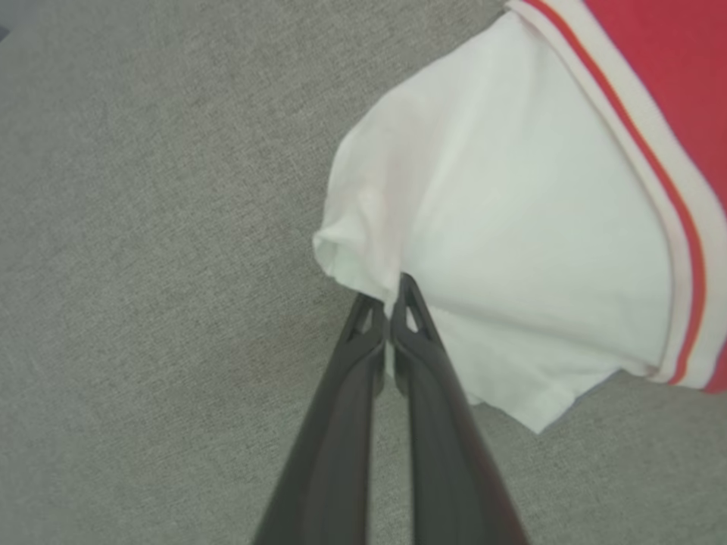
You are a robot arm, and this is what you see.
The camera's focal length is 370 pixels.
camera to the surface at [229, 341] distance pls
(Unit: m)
About 0.16 metres
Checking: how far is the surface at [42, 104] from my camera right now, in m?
About 0.17 metres
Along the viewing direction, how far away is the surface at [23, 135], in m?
About 0.17 metres
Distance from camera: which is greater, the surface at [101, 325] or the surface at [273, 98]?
The surface at [101, 325]
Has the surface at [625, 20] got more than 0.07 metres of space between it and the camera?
Yes
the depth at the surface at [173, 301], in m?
About 0.16 metres
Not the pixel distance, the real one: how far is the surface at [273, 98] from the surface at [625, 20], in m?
About 0.13 metres
